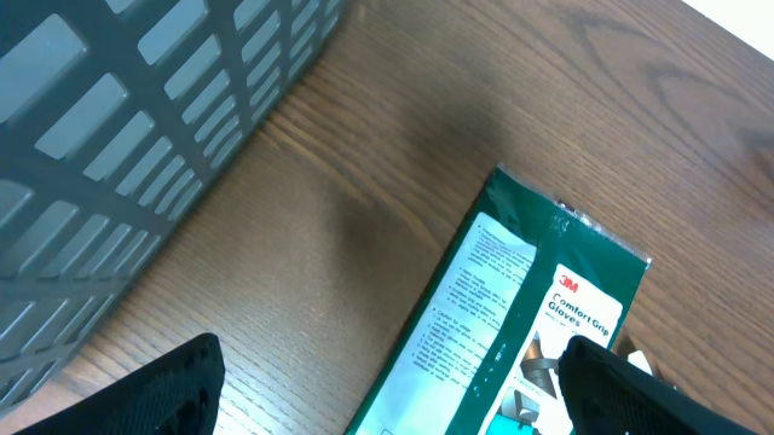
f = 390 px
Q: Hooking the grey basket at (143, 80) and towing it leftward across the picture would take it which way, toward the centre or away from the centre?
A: Away from the centre
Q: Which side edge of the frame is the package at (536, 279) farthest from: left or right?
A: Left
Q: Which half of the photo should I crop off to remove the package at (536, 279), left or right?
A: Right
